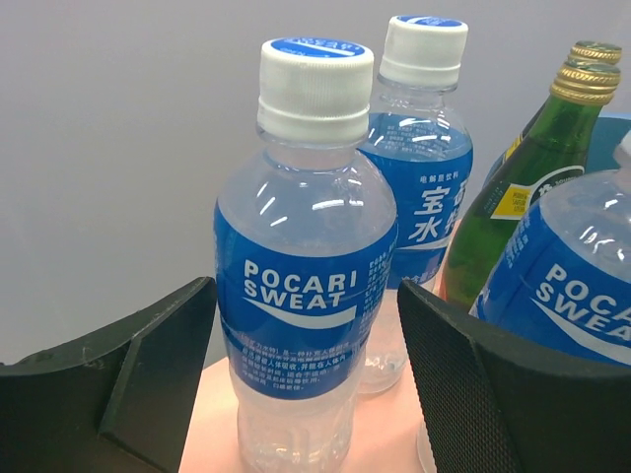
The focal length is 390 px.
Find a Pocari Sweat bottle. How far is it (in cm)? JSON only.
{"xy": [306, 216], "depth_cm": 11.0}
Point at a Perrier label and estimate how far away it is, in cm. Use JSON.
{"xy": [550, 157], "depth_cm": 21.1}
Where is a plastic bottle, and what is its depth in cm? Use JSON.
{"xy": [557, 288], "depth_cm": 11.4}
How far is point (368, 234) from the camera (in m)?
0.116
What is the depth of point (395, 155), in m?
0.151
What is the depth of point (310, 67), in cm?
9.5
